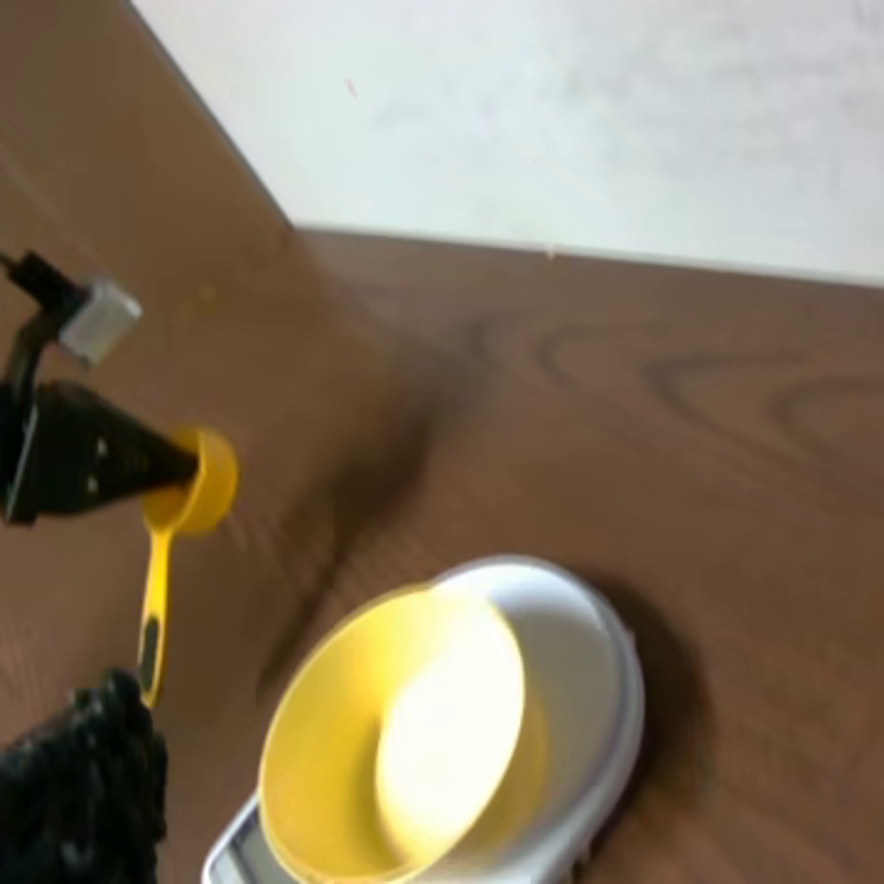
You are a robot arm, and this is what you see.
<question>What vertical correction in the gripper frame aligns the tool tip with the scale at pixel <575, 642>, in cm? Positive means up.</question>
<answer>-15.6</answer>
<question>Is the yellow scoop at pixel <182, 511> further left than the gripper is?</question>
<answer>Yes</answer>
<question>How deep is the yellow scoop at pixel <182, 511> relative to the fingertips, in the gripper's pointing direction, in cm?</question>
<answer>31.9</answer>
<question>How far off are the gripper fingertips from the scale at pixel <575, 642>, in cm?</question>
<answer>26.2</answer>
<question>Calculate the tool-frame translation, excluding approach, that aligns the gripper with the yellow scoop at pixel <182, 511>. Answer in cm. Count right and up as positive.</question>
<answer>[-19.5, -15.4]</answer>
